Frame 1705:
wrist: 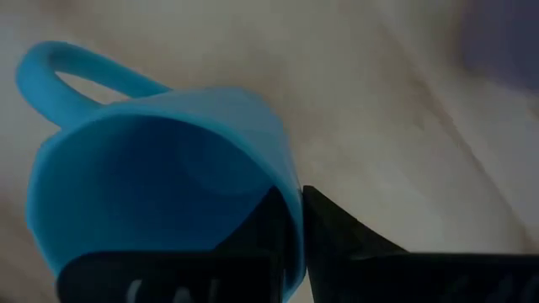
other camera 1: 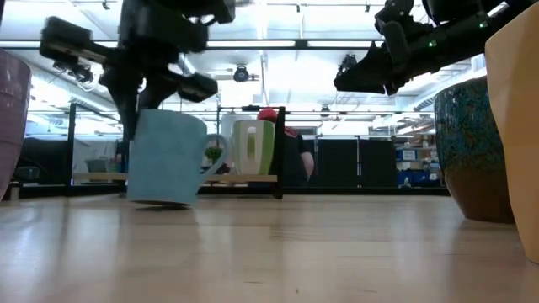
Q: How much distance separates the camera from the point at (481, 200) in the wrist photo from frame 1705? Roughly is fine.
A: 202 millimeters
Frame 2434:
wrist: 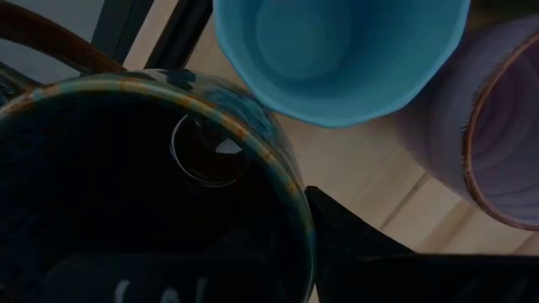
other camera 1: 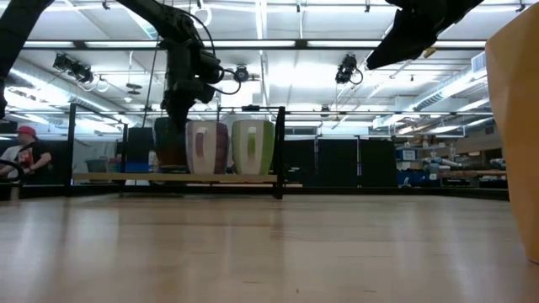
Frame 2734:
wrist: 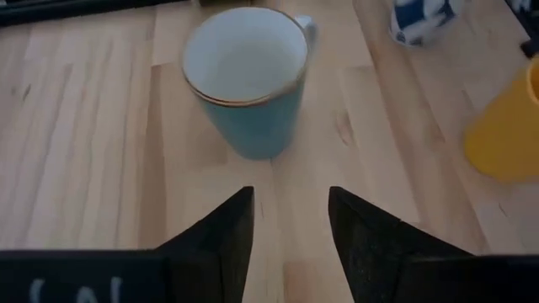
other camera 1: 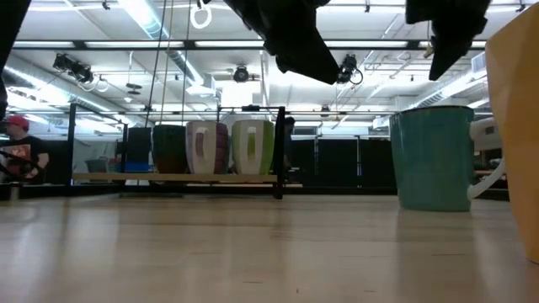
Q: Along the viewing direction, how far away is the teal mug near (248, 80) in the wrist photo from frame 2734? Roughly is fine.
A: 186 millimeters
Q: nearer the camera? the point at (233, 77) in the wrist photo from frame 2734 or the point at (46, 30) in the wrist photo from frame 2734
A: the point at (233, 77) in the wrist photo from frame 2734
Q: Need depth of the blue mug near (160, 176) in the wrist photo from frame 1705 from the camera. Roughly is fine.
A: 149 millimeters
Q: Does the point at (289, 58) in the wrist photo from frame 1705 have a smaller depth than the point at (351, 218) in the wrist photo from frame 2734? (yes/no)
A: no
